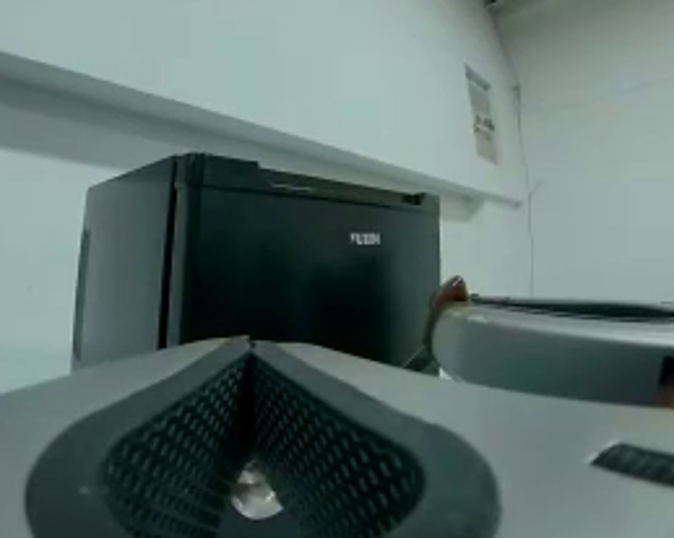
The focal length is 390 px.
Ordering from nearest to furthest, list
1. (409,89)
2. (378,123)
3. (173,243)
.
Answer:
1. (173,243)
2. (378,123)
3. (409,89)

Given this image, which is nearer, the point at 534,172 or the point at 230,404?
the point at 230,404

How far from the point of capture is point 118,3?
621 millimetres

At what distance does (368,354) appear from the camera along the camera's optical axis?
1.508 ft

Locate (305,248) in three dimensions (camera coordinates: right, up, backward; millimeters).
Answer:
(-29, 19, -379)

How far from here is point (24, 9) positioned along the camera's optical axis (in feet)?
1.57

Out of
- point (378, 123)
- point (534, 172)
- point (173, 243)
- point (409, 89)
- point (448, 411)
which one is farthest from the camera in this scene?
point (534, 172)

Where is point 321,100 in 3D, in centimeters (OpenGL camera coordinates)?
(-3.6, 50.4, -111.3)

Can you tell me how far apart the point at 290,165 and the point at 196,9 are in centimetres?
55.0

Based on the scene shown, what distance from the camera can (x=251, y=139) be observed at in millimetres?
1036

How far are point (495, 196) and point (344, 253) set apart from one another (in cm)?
206.1

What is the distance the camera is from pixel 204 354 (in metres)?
0.10

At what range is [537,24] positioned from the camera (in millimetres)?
2396

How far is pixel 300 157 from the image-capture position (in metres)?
1.21

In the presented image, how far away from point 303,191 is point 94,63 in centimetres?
59.9

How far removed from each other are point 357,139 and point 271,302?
100.7 centimetres

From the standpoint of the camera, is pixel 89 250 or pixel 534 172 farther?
pixel 534 172

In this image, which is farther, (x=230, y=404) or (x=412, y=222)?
(x=412, y=222)

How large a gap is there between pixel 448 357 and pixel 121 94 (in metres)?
0.85

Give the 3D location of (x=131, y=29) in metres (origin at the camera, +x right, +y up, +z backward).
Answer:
(-0.438, 0.499, -0.655)

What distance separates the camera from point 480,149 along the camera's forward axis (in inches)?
81.16

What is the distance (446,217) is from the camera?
197.1cm

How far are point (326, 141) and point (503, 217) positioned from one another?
172.2 cm
